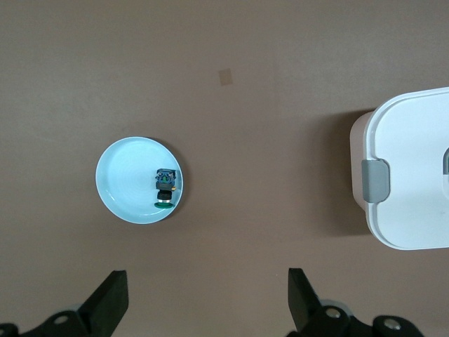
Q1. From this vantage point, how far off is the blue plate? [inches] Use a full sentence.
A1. Seen from the camera, the blue plate lies at a depth of 22.7 inches.

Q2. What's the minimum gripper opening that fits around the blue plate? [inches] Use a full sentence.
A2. In reality, the blue plate is 7.3 inches wide.

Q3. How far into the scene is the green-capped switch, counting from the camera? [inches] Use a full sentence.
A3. Relative to the camera, the green-capped switch sits at a depth of 21.6 inches.

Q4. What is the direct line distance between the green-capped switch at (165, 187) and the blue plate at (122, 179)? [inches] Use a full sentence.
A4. Measured point to point, the green-capped switch and the blue plate are 4.1 inches apart.

